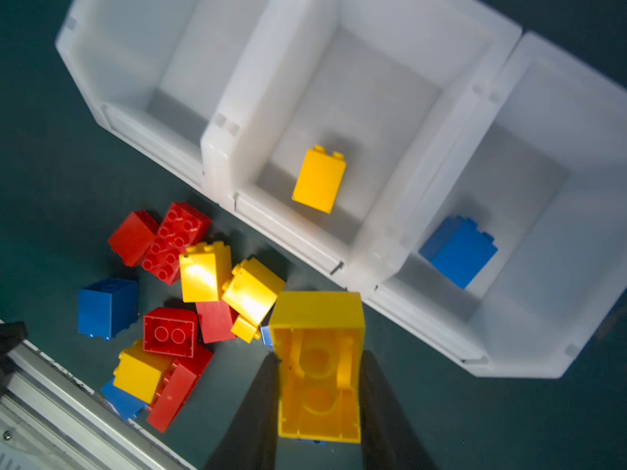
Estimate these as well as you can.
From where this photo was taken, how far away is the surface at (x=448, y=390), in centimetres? 25.3 cm.
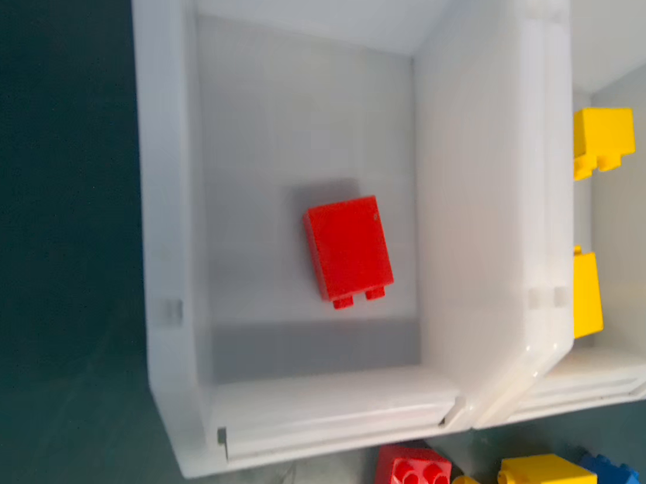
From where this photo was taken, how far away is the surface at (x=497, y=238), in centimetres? 13.8 cm.
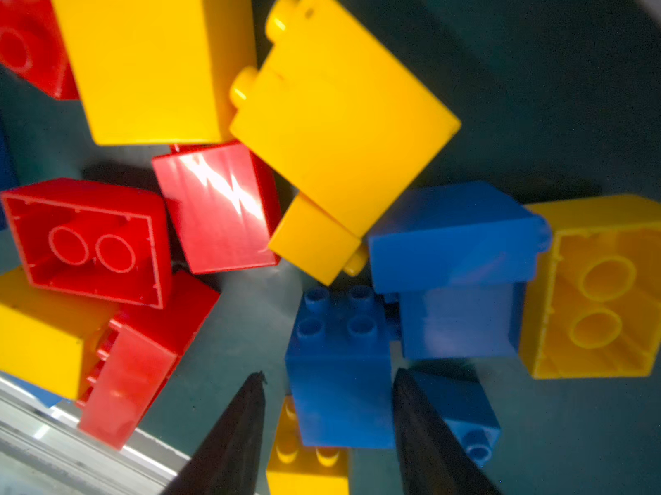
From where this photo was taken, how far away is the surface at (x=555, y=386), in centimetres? 12.6 cm.
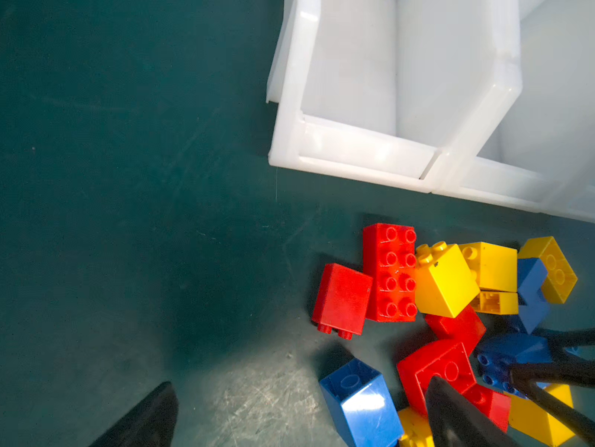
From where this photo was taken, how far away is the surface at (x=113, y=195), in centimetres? 14.4 cm.
